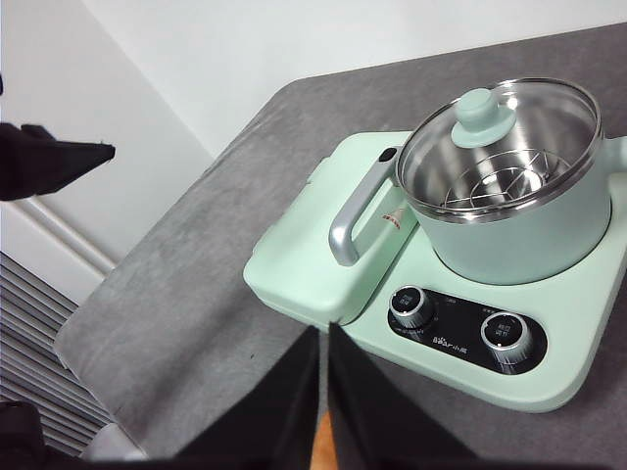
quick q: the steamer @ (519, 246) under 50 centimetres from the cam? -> Yes.
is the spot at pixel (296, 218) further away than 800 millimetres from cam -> No.
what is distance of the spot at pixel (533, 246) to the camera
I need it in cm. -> About 33.4 centimetres.
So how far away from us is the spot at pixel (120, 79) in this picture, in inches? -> About 58.0 inches.
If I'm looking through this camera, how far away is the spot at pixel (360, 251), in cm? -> About 43.4 centimetres.
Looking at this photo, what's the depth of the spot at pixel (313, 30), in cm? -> About 97.4 centimetres.
